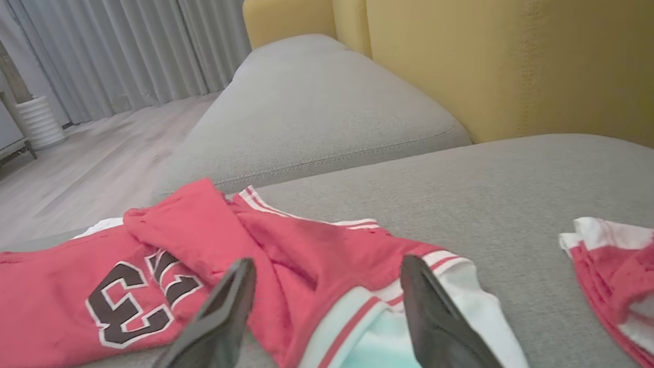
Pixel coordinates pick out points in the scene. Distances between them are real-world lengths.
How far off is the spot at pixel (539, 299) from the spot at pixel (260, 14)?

273.7 centimeters.

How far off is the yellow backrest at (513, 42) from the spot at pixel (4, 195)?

252.9 centimeters.

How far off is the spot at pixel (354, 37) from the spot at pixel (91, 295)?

168.5 centimeters.

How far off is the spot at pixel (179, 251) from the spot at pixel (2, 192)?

251.8 centimeters.

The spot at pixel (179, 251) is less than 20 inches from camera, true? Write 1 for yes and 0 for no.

1

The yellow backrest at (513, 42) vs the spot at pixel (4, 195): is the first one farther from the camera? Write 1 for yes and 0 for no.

0

